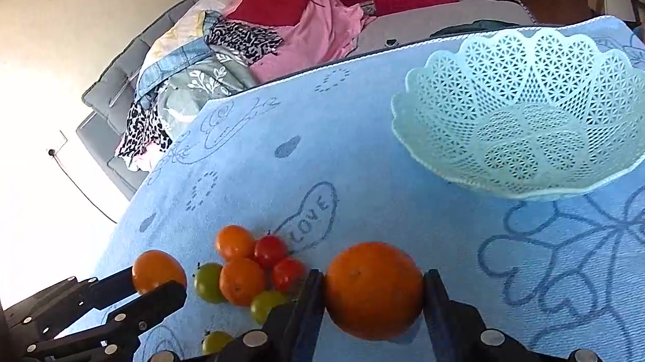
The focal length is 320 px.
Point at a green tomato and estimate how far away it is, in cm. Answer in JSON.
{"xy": [206, 279], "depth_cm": 23.1}
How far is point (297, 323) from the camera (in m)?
0.084
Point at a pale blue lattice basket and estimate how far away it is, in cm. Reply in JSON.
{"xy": [516, 116], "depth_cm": 26.8}
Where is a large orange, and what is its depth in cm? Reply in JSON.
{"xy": [373, 281], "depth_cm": 11.0}
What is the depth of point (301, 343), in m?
0.080
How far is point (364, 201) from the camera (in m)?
0.271
